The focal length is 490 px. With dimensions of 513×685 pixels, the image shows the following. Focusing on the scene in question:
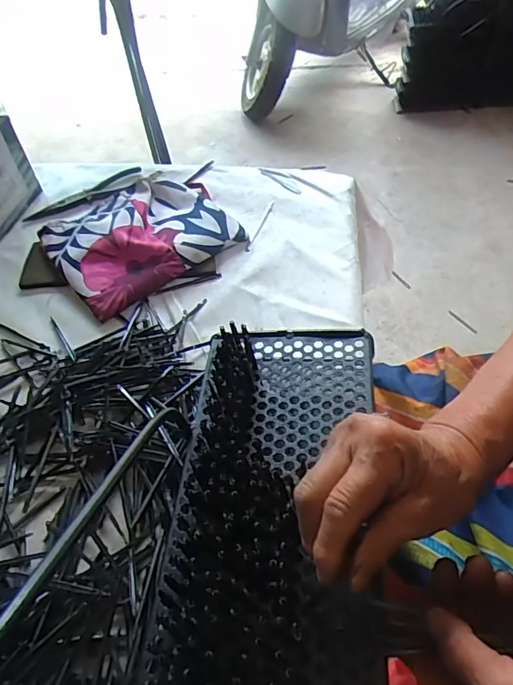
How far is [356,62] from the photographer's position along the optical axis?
2487 millimetres

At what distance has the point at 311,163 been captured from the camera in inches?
78.26

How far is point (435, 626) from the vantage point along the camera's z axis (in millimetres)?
264

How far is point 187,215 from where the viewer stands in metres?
0.678

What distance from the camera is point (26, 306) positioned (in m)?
0.628

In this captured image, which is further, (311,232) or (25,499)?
(311,232)

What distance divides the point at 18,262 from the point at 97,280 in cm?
16.1

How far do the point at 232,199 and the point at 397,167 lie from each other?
126.1 centimetres

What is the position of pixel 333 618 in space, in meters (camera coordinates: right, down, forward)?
(0.046, 0.162, 0.288)

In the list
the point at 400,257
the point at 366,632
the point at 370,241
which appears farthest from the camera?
the point at 400,257

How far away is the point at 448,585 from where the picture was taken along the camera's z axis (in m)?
0.287

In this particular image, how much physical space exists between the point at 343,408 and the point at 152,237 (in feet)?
1.233

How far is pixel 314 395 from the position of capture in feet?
1.306

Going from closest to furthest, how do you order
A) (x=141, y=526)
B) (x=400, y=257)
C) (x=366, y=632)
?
(x=366, y=632), (x=141, y=526), (x=400, y=257)

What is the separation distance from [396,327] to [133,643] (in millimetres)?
1072

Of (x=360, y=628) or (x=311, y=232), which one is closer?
(x=360, y=628)

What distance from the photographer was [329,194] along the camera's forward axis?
0.728 m

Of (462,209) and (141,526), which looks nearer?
(141,526)

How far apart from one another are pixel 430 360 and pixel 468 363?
75 millimetres

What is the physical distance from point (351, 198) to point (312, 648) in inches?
23.31

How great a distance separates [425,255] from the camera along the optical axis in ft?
4.762

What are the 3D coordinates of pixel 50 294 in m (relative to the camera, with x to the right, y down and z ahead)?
(-0.268, -0.062, 0.637)

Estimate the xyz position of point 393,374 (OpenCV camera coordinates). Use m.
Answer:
(0.146, 0.034, 0.518)
